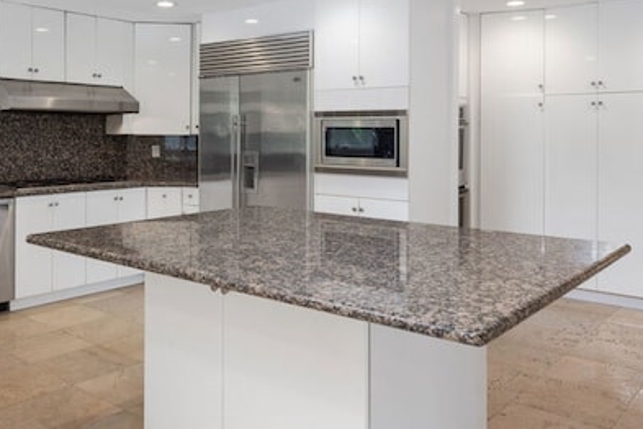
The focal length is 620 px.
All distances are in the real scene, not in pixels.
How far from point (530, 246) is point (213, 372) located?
1168 millimetres

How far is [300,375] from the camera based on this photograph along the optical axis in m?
1.95

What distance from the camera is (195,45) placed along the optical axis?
536cm

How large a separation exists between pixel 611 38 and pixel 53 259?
14.9 ft

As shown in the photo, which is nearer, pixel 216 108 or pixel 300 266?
pixel 300 266

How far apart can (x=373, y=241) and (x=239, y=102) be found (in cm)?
284

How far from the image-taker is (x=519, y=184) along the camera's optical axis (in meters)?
5.35

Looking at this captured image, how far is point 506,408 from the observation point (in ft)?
10.2

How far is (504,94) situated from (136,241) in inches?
159

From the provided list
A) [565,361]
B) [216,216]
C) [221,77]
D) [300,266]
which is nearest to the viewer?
[300,266]

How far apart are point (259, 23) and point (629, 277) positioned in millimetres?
3392

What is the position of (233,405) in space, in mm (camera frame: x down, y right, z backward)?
(649, -306, -2140)

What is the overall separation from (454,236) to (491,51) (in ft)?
11.2

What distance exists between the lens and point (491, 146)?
544cm

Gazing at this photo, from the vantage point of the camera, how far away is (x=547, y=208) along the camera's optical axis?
17.2 feet

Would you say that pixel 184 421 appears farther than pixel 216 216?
No

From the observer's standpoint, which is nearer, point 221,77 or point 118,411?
point 118,411

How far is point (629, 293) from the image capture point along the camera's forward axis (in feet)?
16.4

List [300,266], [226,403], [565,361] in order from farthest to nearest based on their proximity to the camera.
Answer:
[565,361], [226,403], [300,266]

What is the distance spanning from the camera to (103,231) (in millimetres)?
2297

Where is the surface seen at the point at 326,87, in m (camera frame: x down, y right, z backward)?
(-0.90, 0.03, -4.35)

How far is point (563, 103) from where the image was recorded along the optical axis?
510cm

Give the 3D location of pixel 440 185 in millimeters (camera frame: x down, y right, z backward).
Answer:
(-208, 831, -4480)
